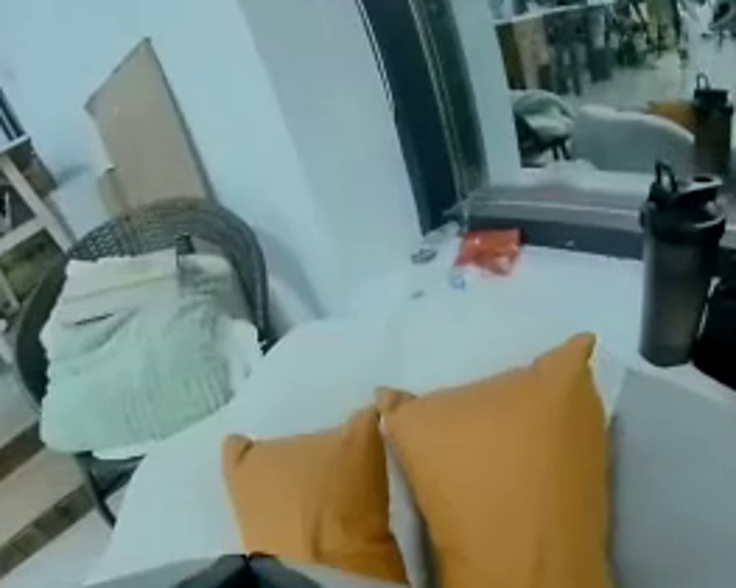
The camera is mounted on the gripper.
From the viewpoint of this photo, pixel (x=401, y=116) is 0.811 m away.
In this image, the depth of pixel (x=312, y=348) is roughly 0.521 m.
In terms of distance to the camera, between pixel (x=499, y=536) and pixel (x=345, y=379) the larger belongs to pixel (x=345, y=379).
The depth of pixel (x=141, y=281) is 0.665 m.
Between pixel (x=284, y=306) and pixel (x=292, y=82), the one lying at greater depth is pixel (x=284, y=306).
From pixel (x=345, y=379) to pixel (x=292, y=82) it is 0.467 m.
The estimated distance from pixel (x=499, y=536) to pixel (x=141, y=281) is 0.653 m.
